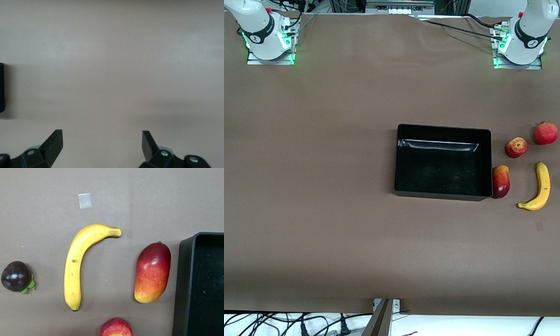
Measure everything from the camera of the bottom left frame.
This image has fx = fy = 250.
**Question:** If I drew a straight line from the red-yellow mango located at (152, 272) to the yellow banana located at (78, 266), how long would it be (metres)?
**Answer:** 0.141 metres

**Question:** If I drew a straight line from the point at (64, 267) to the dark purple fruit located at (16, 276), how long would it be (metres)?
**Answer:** 0.104 metres

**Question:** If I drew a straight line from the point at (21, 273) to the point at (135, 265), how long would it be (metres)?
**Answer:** 0.232 metres

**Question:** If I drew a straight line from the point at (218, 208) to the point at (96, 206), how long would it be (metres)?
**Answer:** 0.243 metres

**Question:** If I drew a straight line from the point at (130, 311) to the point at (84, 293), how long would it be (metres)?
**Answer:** 0.105 metres

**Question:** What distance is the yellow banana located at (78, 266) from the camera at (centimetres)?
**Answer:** 47.8 centimetres

